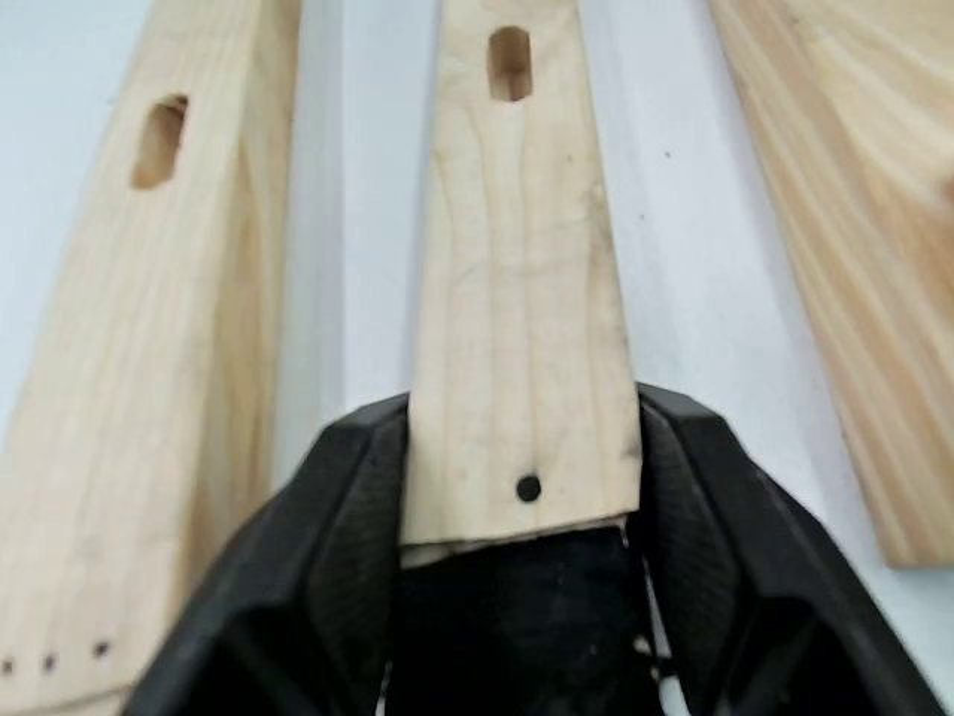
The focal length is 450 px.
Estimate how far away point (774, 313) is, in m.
0.108
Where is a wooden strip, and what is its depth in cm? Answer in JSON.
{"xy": [522, 394], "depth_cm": 8.3}
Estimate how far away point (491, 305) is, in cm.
9.0
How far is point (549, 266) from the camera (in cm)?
9.1
